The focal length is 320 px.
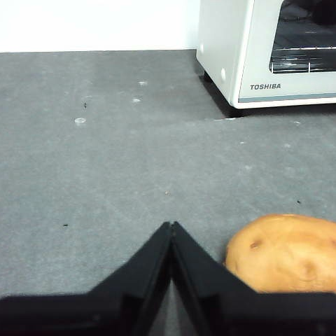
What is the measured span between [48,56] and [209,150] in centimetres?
46.6

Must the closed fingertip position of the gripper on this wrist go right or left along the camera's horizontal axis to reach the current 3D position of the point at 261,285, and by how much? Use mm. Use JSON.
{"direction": "right", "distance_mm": 55}

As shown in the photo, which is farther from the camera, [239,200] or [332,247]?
[239,200]

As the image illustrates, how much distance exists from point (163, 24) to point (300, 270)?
2.132 ft

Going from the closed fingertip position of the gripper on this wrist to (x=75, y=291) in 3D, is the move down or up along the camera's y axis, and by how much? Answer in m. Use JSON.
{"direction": "down", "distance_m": 0.059}

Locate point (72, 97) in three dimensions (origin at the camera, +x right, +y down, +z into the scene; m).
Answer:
(-0.149, -0.110, 0.500)

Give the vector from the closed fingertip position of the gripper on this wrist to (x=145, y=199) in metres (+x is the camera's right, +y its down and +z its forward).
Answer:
(-0.024, 0.001, 0.188)

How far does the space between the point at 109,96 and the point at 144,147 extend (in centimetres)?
16.2

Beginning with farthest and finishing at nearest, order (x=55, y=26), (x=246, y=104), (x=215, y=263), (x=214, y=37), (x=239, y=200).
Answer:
(x=55, y=26) > (x=214, y=37) > (x=246, y=104) > (x=239, y=200) > (x=215, y=263)

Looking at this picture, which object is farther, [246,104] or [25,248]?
[246,104]

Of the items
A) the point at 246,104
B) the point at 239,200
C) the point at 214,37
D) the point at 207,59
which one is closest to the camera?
the point at 239,200

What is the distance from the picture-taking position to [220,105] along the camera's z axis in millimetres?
486

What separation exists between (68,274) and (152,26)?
61.0 centimetres

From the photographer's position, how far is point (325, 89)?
428 millimetres

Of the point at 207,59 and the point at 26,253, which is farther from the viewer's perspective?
the point at 207,59

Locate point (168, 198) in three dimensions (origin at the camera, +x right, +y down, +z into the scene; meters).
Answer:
(0.000, 0.030, 0.311)

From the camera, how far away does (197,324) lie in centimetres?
7.7

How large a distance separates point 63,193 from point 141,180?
78mm

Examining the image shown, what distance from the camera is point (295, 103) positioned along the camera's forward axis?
1.404ft

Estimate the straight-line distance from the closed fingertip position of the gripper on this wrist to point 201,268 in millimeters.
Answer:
34

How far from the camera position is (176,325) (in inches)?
8.34

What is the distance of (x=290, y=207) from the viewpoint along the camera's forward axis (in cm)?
30.5

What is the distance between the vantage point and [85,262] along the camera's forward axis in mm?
251

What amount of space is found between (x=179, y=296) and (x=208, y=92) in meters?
0.456

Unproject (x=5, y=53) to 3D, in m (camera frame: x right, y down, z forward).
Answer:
(-0.342, -0.242, 0.677)

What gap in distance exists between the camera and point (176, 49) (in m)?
0.744

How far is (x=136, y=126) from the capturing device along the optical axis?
428 millimetres
